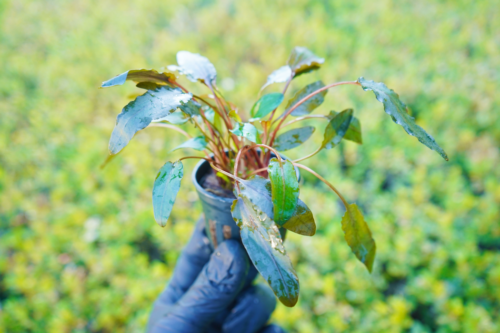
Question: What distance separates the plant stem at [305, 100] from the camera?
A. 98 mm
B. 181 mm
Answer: B

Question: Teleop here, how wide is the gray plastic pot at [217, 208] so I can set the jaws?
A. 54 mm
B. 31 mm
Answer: A

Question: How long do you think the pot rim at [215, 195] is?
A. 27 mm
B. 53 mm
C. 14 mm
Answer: B

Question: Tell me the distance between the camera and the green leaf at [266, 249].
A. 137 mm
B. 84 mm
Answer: A

